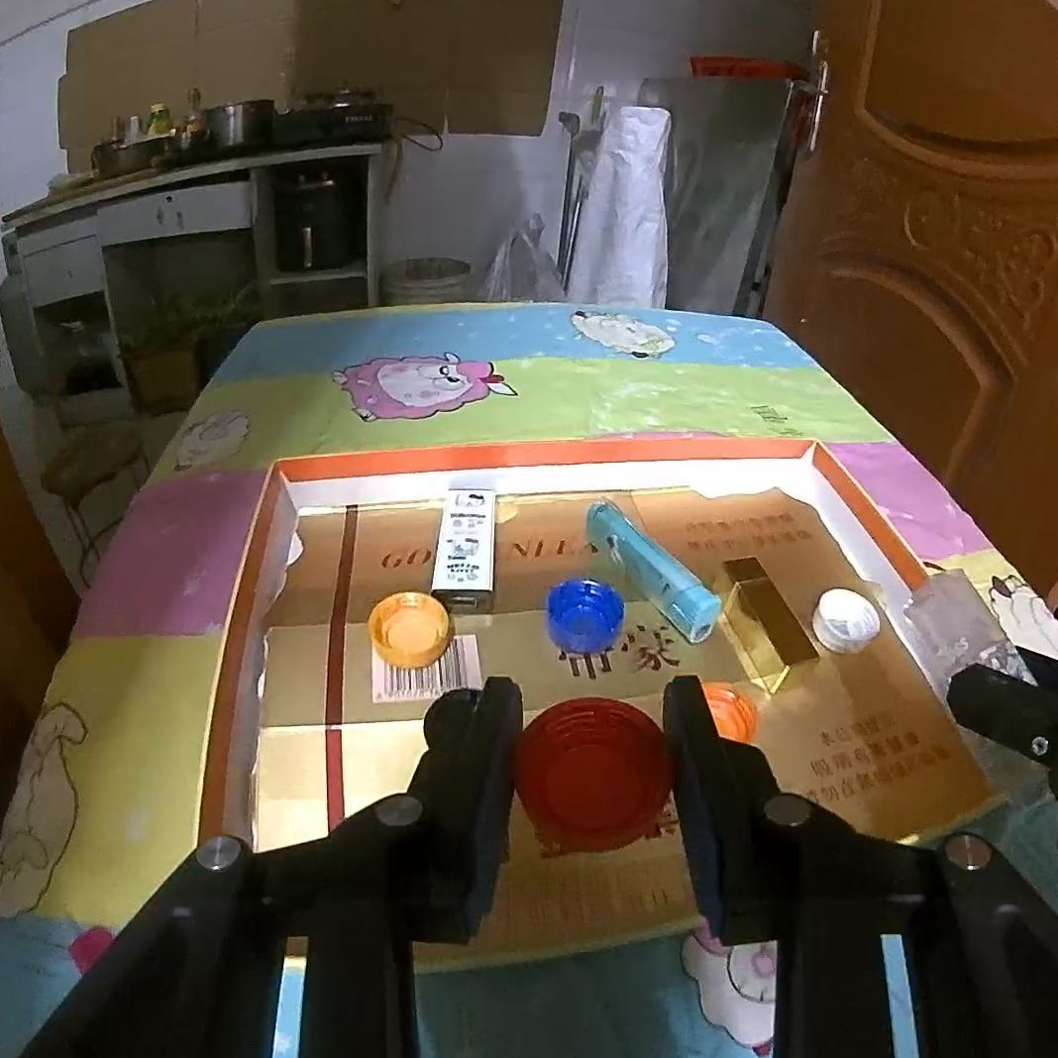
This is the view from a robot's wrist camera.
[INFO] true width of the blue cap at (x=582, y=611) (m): 0.030
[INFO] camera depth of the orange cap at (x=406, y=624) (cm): 22.1
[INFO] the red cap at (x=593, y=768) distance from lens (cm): 10.8
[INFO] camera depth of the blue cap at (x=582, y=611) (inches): 9.3
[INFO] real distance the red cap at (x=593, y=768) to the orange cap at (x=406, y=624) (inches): 5.3
